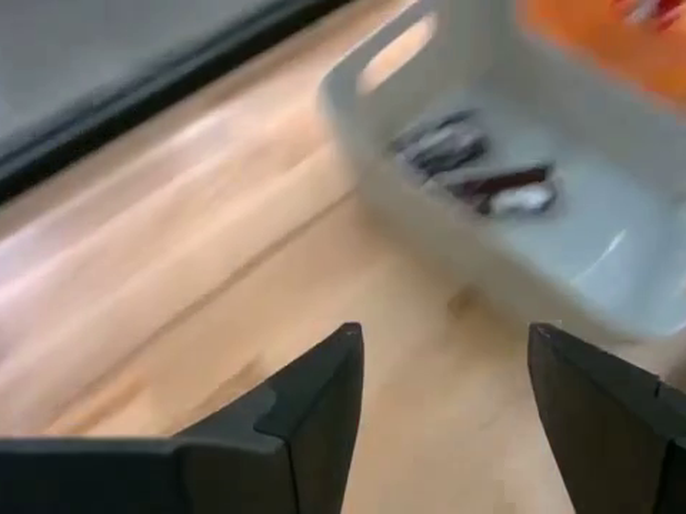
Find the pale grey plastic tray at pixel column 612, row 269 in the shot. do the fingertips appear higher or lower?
lower
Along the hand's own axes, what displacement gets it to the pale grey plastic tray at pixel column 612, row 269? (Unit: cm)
10.7 cm to the right / 3.9 cm down / 15.0 cm forward
